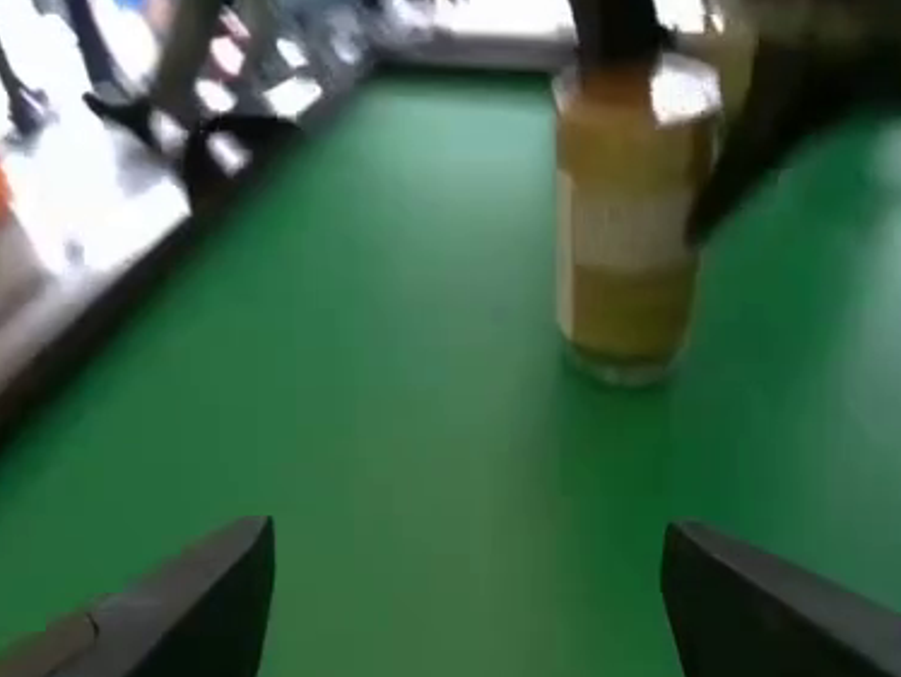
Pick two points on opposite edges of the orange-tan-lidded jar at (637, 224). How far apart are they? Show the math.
True size ~ 12.5 cm
Endpoints: (636, 66), (640, 384)
Size in pixels = sqrt((640 - 636)**2 + (384 - 66)**2) = 318 px
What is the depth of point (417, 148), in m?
0.518
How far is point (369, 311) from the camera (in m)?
0.384
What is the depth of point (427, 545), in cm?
27.7
